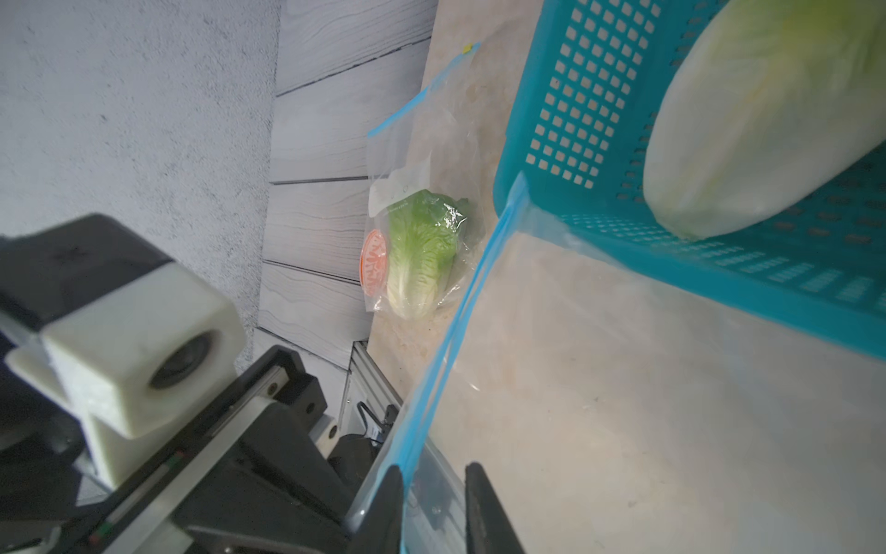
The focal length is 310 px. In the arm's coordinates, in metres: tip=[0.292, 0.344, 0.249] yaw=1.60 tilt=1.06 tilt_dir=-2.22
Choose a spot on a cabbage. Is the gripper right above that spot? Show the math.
Cabbage: pixel (426, 220)
Spot straight below the gripper: (691, 392)
Error right in the picture ≈ -0.229 m
Error up in the picture ≈ 0.167 m
Picture right, in the arm's axes = (cos(yaw), sin(yaw)) = (cos(1.60), sin(1.60)) = (-0.029, 1.000)
Picture up, in the arm's axes = (-sin(yaw), cos(yaw)) = (-1.000, -0.029)
Move = error right × picture right + error up × picture up = -0.229 × (-0.029, 1.000) + 0.167 × (-1.000, -0.029) = (-0.160, -0.234) m
New position = tip + move = (0.292, 0.344) + (-0.160, -0.234) = (0.132, 0.110) m
Distance to move = √((-0.160)² + (-0.234)²) = 0.283 m
Lined up (within 0.02 m)? 0.283 ≥ 0.02, so no
